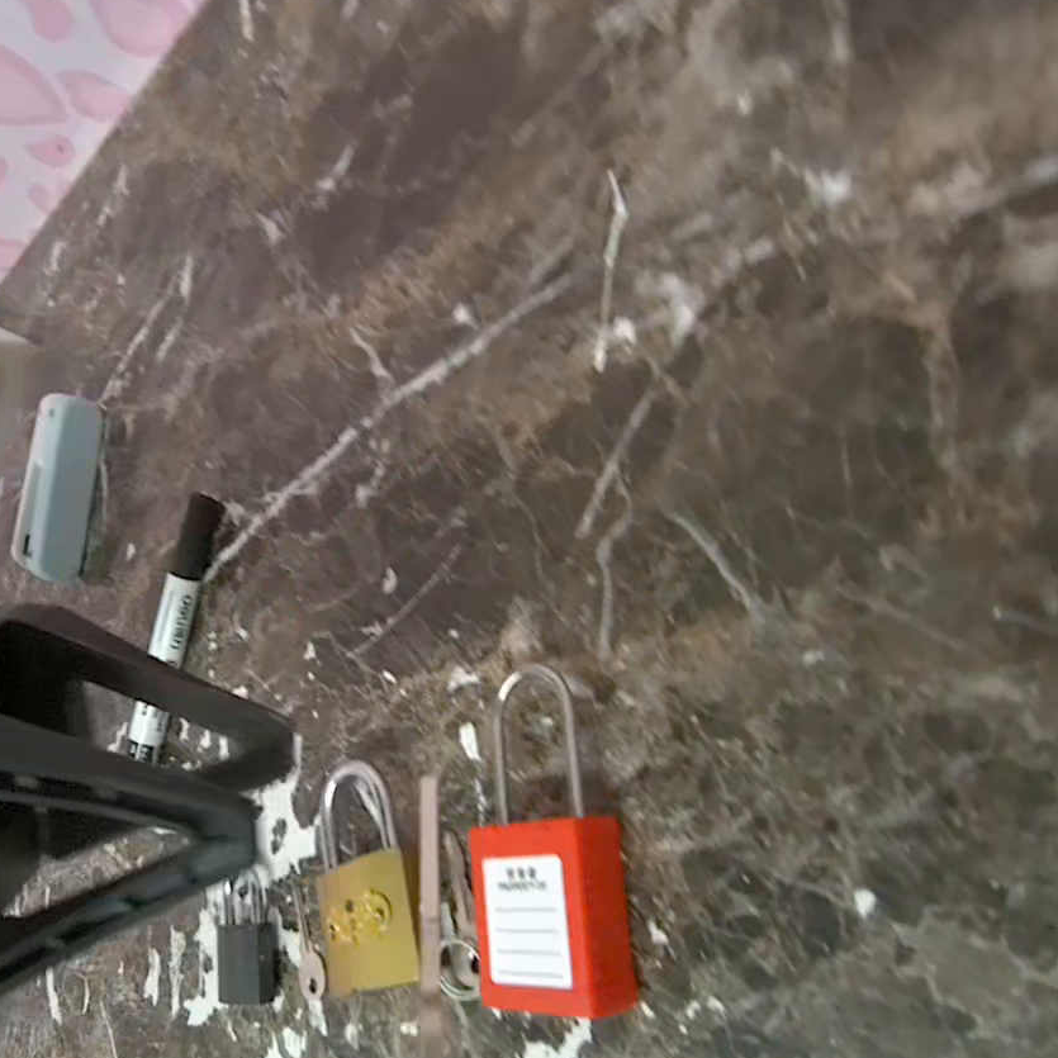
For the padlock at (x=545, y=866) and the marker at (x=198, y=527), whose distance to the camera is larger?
the marker
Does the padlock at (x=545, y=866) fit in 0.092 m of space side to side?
yes
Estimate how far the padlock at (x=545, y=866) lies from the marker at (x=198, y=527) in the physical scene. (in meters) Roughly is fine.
0.25 m
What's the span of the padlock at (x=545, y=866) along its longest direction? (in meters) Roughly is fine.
0.09 m
